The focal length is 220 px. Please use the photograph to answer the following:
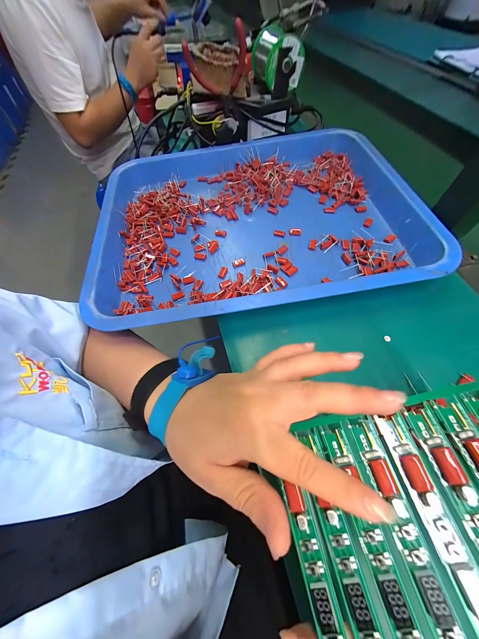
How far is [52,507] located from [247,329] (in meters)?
0.210

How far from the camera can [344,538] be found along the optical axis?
120mm

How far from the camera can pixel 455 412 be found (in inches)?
5.07

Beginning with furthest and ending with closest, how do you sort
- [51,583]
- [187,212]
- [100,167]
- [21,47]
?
[100,167], [21,47], [187,212], [51,583]

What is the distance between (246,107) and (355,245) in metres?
0.323

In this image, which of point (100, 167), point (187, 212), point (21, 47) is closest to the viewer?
point (187, 212)

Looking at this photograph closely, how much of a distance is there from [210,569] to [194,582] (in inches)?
1.00

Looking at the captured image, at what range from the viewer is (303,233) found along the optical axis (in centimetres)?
31.4

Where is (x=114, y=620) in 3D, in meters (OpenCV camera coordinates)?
(-0.077, 0.185, 0.137)

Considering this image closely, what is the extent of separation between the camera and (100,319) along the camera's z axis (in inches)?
9.31

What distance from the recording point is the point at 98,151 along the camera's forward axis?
2.621 feet

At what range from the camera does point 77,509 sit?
14.2 cm

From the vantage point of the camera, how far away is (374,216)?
0.325m

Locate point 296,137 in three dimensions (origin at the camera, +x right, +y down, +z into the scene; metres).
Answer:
(0.101, -0.322, 0.393)

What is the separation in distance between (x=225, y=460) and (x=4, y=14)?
0.988m

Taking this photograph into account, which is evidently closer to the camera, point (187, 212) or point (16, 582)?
point (16, 582)

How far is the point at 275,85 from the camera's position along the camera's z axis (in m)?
0.388

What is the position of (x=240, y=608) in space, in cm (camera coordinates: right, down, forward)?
(0.2, 31.9, 24.5)

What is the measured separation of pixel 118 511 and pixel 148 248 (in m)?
0.293

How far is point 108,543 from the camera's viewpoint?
0.513 feet

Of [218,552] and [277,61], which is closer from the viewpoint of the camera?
[218,552]

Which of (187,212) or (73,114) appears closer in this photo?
(187,212)

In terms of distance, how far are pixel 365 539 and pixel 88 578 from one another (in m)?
0.172
